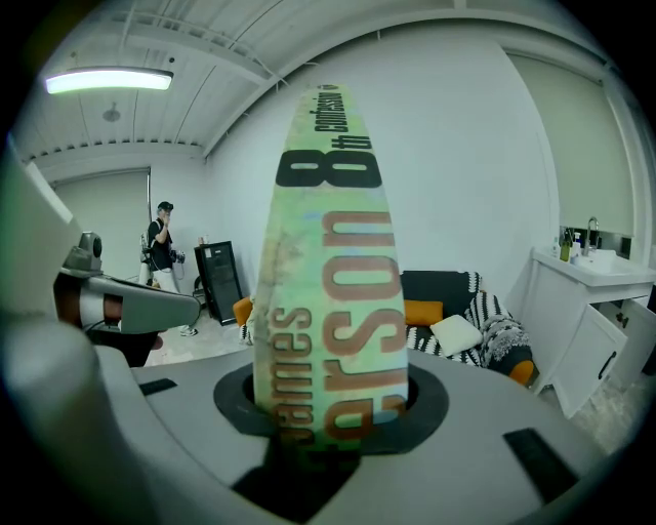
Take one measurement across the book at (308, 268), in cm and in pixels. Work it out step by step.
Real size: about 6.0 cm
Edges: (260, 271), (397, 263)
Size in pixels = sqrt((397 - 260)^2 + (271 - 263)^2) = 137 px
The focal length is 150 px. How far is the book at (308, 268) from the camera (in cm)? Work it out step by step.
Distance = focal length * real size / size in pixels = 150 * 6.0 / 137 = 6.6 cm
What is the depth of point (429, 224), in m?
0.86
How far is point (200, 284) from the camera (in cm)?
216.8
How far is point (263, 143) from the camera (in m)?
1.43
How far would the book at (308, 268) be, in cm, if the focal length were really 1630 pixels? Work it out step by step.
Distance = focal length * real size / size in pixels = 1630 * 6.0 / 137 = 71.4 cm
